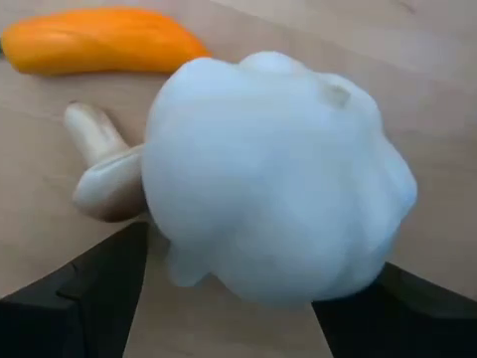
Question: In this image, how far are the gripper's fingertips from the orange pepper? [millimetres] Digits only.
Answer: 70

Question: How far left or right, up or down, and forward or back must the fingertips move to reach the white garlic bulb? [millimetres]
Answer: right 4, up 35, back 40

